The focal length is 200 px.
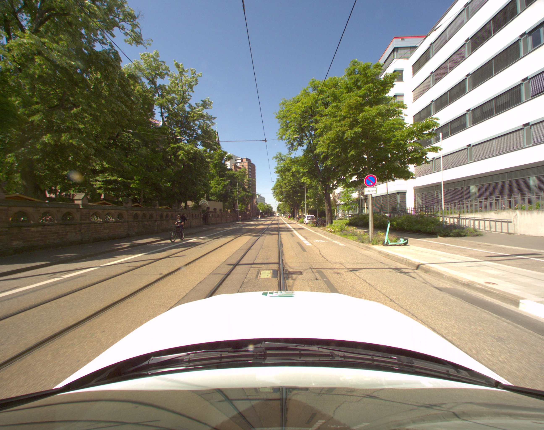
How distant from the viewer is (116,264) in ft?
22.8

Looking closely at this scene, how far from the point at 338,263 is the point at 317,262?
687mm

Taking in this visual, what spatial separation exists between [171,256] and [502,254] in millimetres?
11563

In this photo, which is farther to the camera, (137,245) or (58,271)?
(137,245)

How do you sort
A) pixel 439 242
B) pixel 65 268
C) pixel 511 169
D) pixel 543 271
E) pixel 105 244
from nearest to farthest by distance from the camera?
pixel 543 271 → pixel 65 268 → pixel 439 242 → pixel 105 244 → pixel 511 169

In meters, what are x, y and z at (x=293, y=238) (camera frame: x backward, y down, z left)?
(-13.39, 1.59, -1.16)

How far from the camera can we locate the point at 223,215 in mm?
40984

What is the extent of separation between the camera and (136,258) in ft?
26.6

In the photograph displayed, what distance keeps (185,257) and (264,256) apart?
3038 mm

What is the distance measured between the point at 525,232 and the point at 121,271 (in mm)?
18127

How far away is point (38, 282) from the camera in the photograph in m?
5.21

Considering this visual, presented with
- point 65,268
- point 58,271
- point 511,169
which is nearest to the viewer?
point 58,271

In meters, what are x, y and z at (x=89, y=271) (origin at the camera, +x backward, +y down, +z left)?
(-6.15, 1.71, 5.64)

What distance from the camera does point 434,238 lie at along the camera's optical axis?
10574 millimetres

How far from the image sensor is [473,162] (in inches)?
695

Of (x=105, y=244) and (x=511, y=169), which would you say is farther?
(x=511, y=169)

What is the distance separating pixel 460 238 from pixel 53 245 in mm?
20148

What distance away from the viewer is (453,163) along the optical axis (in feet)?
64.6

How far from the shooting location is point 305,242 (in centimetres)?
1122

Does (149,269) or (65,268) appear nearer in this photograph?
(149,269)

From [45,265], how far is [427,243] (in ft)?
50.7

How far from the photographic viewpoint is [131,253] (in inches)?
369

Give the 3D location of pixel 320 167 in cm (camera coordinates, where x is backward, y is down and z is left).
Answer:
(-1758, -394, -383)
